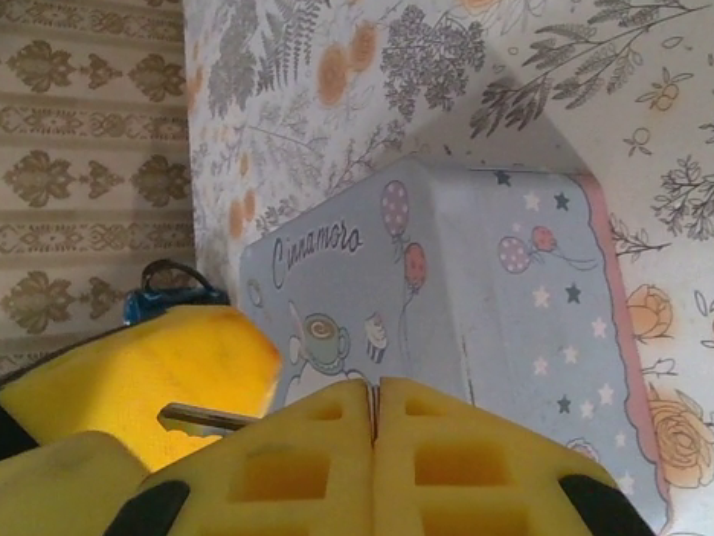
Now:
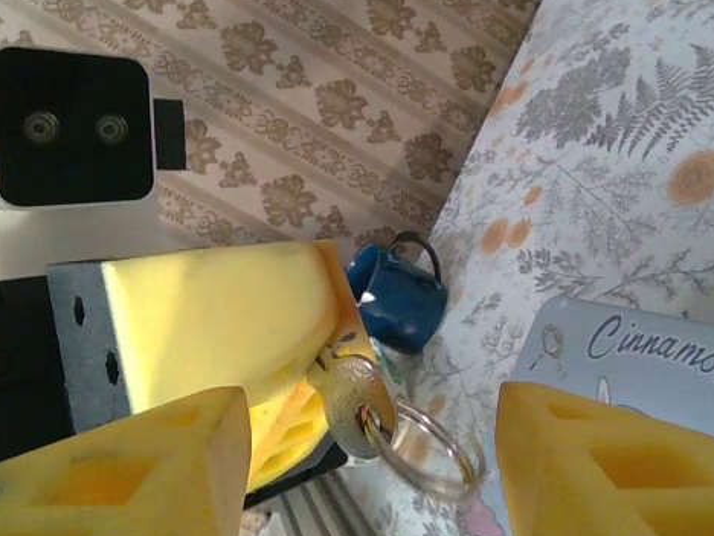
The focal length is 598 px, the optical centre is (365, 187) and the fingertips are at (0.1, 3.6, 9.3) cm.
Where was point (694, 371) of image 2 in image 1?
[330, 251]
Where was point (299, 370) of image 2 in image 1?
out of view
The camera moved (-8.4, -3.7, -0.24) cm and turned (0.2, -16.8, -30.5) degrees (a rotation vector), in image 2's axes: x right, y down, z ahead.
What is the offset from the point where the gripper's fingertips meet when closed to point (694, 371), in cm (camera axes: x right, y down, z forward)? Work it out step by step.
In image 1: (330, 251)
Lens distortion: small
With the camera's turn undone = (330, 251) rotated by (-0.2, 16.8, 30.5) degrees = (470, 273)
Shift in x = 470 − 694 = -224 px
Pixels from centre = 470 − 365 = 105 px
Depth = (focal length × move right − pixels from centre × move ahead) / shift = (598 × (-8.4) − 105 × (-0.24)) / (-224) = (-5023.2 − (-25.2)) / (-224) = -4998 / (-224) = 22.3 cm
Right of the camera ≈ 12.4 cm
Down from the camera ≈ 7.0 cm
Offset = (right, down, depth) − fingertips = (12.4, 7.0, 22.3) − (0.1, 3.6, 9.3) = (12.3, 3.4, 13.0) cm
If I closed now, would that point be between the fingertips? no
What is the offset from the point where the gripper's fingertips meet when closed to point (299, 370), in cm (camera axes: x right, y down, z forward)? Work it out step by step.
In image 1: out of view, so can't triangulate
Estimated depth ≈ 9.6 cm
Right of the camera = (x − centre x) × depth / focal length = (299 − 365) × 9.6 / 598 = -1.1 cm
Down from the camera = (y − centre y) × depth / focal length = (370 − 187) × 9.6 / 598 = 2.9 cm
Offset = (right, down, depth) − fingertips = (-1.1, 2.9, 9.6) − (0.1, 3.6, 9.3) = (-1.2, -0.7, 0.3) cm
If I closed now, would that point be between the fingertips? maybe
